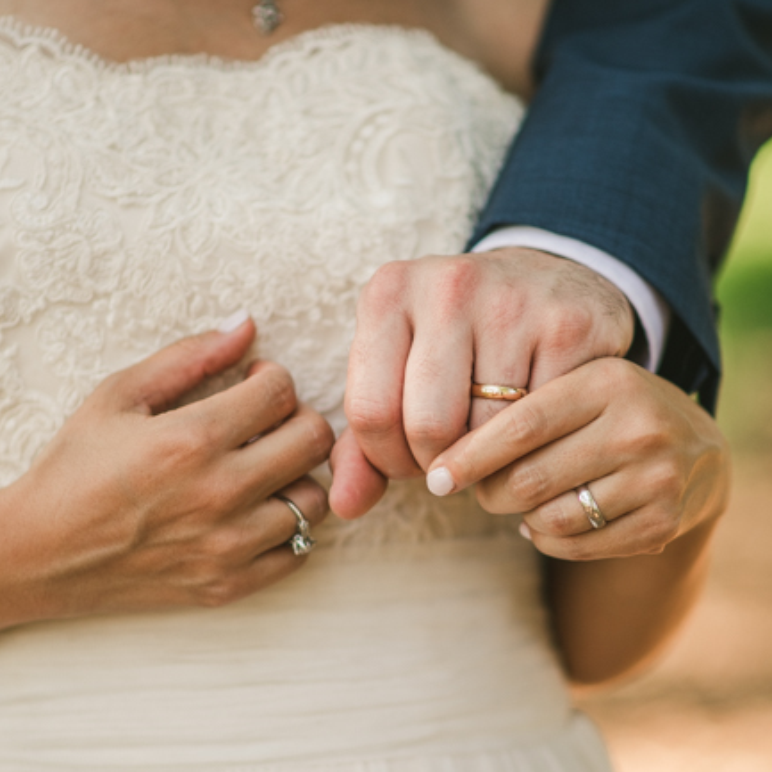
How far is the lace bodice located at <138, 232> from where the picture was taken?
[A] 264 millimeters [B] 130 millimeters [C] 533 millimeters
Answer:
[C]
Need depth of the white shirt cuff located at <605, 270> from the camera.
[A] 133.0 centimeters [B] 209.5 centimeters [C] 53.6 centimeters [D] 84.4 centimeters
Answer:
[C]
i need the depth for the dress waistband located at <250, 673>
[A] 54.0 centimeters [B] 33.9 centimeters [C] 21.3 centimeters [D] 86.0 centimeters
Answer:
[A]
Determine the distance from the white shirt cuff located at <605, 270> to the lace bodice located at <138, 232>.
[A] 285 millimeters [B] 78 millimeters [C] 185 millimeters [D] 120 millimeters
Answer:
[C]
